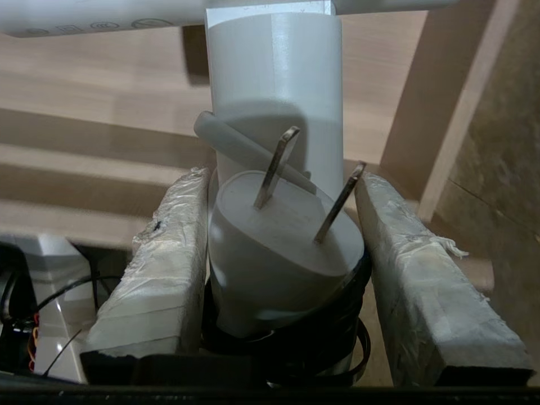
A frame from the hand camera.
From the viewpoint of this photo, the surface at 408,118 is 421 millimeters away.
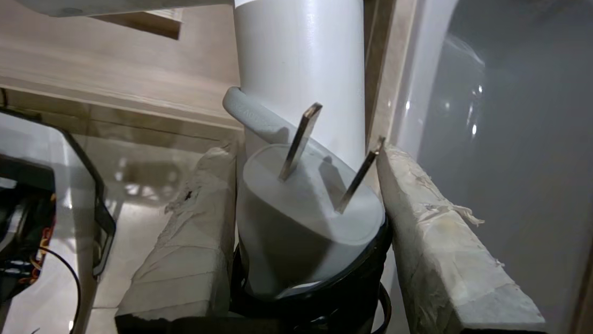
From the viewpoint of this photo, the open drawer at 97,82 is 762 millimeters away.
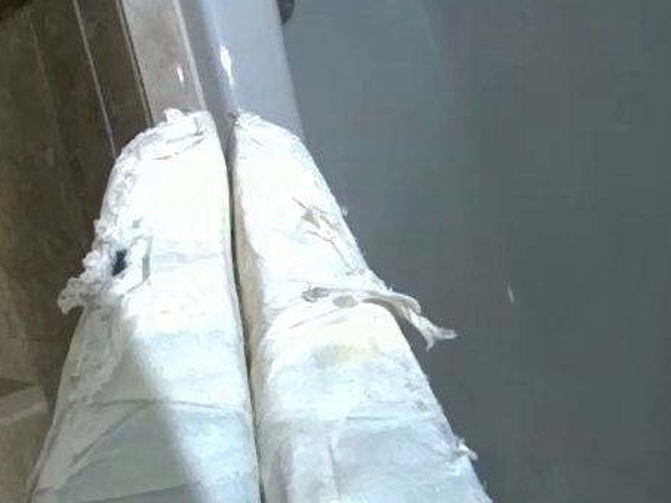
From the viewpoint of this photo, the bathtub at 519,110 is 1312 millimeters away.
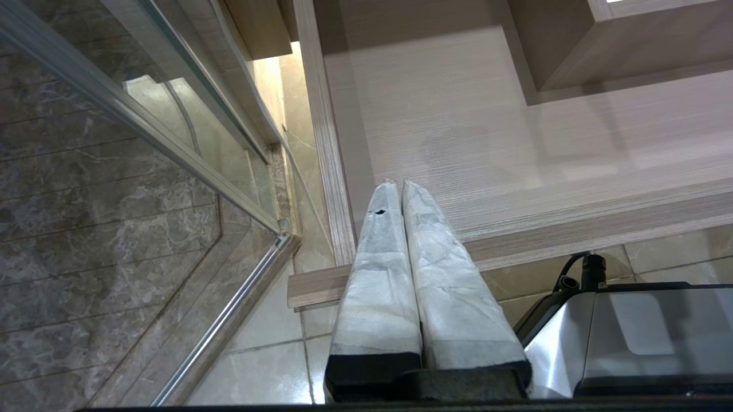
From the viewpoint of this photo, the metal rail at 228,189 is 392 millimeters away.
